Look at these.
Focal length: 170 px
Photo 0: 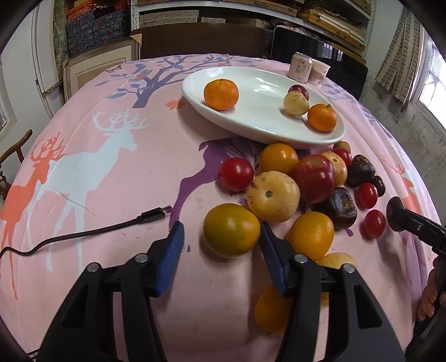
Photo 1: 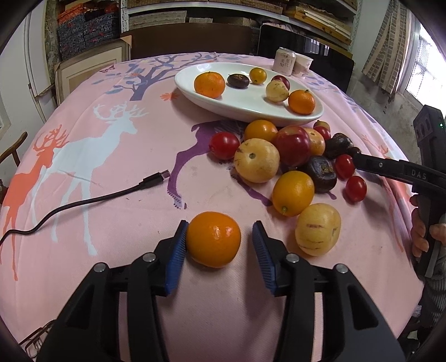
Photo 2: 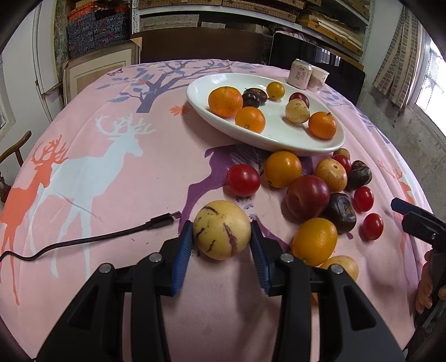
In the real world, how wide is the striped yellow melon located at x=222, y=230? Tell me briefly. 3.7 centimetres wide.
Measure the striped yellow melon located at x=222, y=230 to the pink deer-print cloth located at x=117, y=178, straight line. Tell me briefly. Estimated: 12.2 centimetres.
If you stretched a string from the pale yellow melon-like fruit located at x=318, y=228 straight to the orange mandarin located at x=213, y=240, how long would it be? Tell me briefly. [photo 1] Best guess: 7.0 centimetres.
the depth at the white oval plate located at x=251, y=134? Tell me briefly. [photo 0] Looks like 15.7 centimetres.
